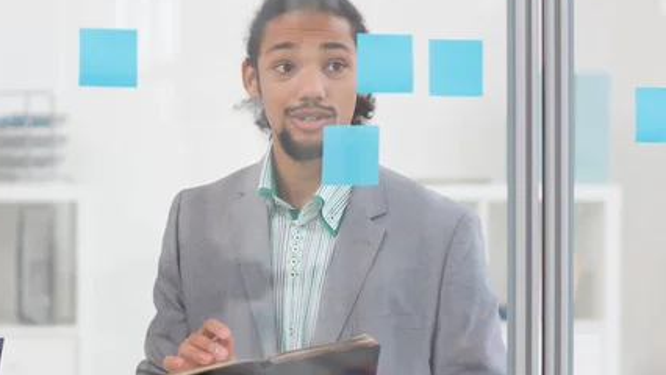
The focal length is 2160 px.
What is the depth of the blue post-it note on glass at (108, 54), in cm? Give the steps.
Edge pixels: (108, 28), (108, 87)
Actual size ≈ 7.9 cm
Apparent size = 87 − 28 = 59 px
Distance from the camera = focal length × actual size ÷ apparent size = 2160 × 7.9 ÷ 59 = 289.2 cm
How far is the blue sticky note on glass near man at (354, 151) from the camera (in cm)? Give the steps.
Edge pixels: (350, 125), (350, 186)
Actual size ≈ 8.3 cm
Apparent size = 186 − 125 = 61 px
Distance from the camera = focal length × actual size ÷ apparent size = 2160 × 8.3 ÷ 61 = 293.9 cm
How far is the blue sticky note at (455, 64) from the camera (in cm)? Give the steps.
Edge pixels: (455, 39), (455, 96)
Actual size ≈ 7.7 cm
Apparent size = 96 − 39 = 57 px
Distance from the camera = focal length × actual size ÷ apparent size = 2160 × 7.7 ÷ 57 = 291.8 cm
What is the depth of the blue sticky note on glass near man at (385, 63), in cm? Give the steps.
Edge pixels: (384, 34), (384, 93)
Actual size ≈ 8.1 cm
Apparent size = 93 − 34 = 59 px
Distance from the camera = focal length × actual size ÷ apparent size = 2160 × 8.1 ÷ 59 = 296.5 cm
